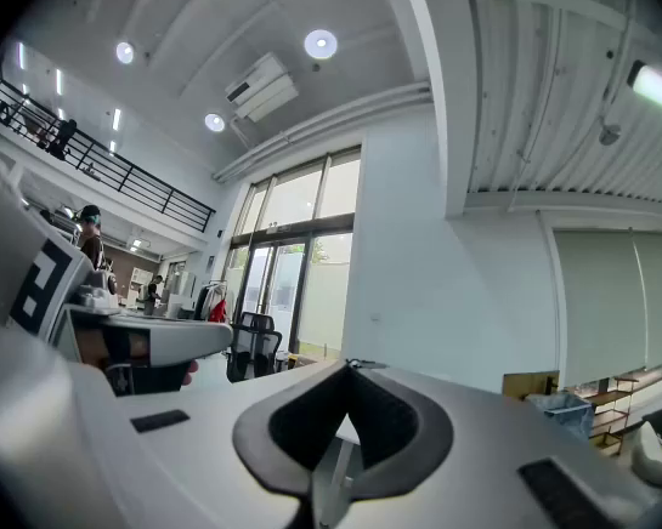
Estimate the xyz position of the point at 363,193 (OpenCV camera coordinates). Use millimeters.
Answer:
(457, -1016, 2484)

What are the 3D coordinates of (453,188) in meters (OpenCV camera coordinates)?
(1.089, -0.690, 1.369)

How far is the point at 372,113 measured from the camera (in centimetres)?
288.9

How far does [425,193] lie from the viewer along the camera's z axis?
6.600 ft

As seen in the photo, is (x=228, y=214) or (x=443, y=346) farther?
(x=228, y=214)

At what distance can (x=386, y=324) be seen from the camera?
70.66 inches

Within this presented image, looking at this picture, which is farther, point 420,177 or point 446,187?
point 420,177

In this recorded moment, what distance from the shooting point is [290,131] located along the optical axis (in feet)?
11.359

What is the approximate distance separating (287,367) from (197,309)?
2472mm

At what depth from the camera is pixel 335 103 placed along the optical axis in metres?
3.088

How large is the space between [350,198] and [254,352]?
104.66 inches

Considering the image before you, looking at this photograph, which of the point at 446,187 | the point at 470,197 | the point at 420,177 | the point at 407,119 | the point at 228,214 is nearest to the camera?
the point at 446,187

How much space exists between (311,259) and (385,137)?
2419mm

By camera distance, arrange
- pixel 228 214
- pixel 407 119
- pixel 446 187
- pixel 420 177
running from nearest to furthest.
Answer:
pixel 446 187 < pixel 420 177 < pixel 407 119 < pixel 228 214

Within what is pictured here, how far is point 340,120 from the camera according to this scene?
10.115 ft

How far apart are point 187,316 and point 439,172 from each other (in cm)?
564.7

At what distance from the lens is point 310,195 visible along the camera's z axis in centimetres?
354.9

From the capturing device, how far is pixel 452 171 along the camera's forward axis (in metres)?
1.201

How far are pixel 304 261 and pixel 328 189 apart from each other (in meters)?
1.502

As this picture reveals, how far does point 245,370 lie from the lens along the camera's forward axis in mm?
1552

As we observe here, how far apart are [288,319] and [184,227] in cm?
410.8

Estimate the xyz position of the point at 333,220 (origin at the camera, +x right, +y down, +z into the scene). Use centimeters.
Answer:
(3.5, -72.0, 292.5)
